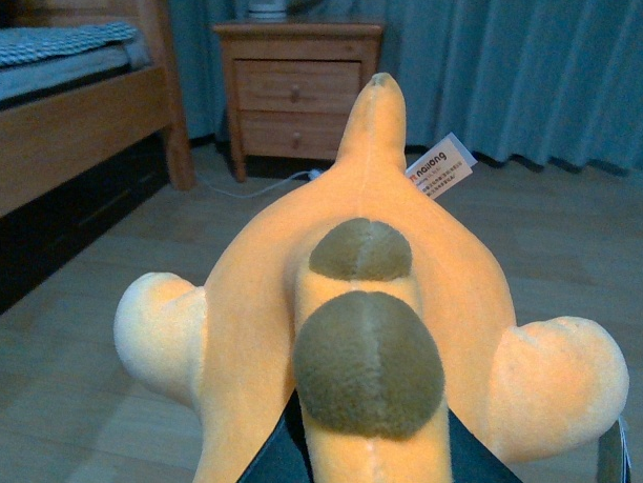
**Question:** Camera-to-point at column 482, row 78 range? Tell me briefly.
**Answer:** Estimated at 140.3 centimetres.

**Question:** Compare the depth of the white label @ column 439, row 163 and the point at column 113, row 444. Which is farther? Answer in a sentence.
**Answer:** The point at column 113, row 444, it's more distant.

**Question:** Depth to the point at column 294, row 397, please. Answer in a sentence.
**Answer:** The point at column 294, row 397 sits about 7.8 centimetres away.

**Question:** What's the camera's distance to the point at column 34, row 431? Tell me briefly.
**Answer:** About 67.1 centimetres.

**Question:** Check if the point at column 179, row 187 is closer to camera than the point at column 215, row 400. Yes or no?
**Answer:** no

